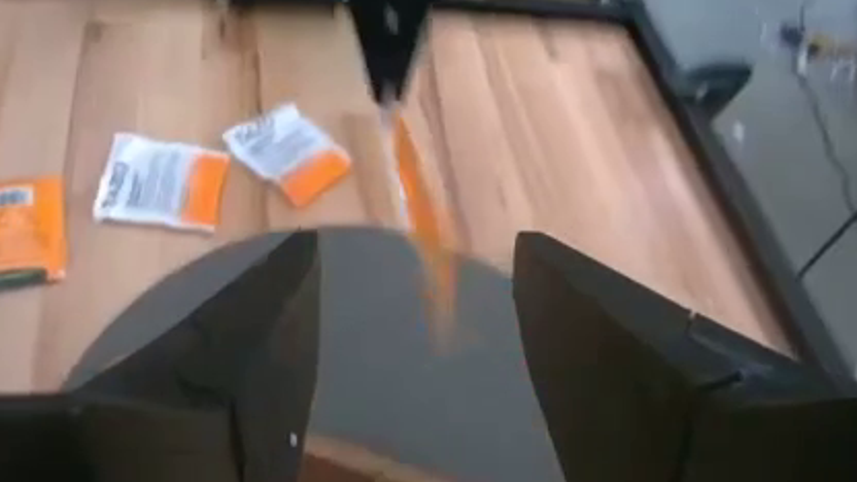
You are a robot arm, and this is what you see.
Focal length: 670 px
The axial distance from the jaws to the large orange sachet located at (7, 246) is 10.3 inches.
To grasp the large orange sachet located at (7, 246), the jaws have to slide left.
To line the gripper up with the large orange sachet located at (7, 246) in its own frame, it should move 8.9 inches left and 5.6 inches down.
